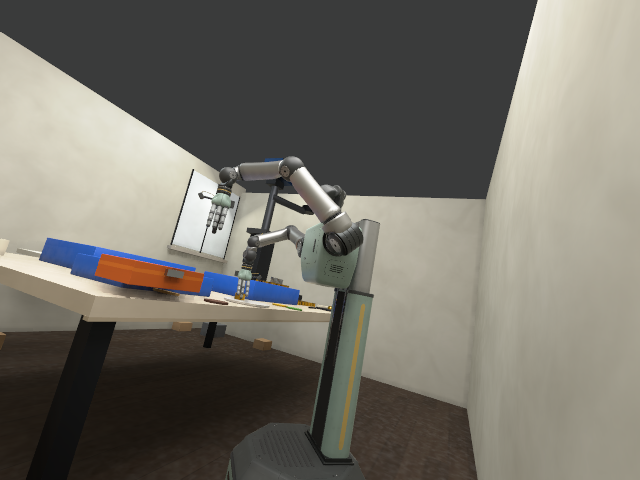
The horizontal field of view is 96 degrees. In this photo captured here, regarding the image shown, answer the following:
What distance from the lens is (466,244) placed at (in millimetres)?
3608

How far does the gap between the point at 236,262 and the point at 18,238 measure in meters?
2.702

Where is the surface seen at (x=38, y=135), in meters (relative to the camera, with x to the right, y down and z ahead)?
(-2.695, -1.001, 2.785)

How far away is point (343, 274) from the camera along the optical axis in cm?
123.6

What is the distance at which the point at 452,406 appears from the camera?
316.9cm

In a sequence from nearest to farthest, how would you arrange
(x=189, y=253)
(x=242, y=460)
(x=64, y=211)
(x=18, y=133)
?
(x=242, y=460) < (x=18, y=133) < (x=64, y=211) < (x=189, y=253)

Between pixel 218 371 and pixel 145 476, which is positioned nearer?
pixel 145 476

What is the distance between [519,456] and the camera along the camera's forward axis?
2.911 ft

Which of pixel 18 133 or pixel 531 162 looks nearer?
pixel 531 162

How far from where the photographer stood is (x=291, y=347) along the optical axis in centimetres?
420.6

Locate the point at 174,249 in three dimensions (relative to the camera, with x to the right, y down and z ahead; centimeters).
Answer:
(-206.0, 13.5, 411.9)

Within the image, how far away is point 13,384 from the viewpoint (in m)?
1.784

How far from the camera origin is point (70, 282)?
102.7cm

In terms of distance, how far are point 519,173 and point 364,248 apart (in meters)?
0.848

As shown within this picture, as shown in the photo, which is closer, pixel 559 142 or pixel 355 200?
pixel 559 142

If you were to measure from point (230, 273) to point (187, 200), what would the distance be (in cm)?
141.3

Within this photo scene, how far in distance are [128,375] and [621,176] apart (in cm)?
291.5

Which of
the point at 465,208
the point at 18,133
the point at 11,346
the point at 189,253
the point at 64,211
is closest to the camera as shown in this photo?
the point at 11,346

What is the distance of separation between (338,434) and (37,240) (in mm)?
3393

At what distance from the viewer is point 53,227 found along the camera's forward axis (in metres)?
2.952

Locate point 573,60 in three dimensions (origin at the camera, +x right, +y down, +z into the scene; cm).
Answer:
(66.6, -47.2, 76.5)

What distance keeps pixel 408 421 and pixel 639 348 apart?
2.544 metres

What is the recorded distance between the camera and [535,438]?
0.754 meters
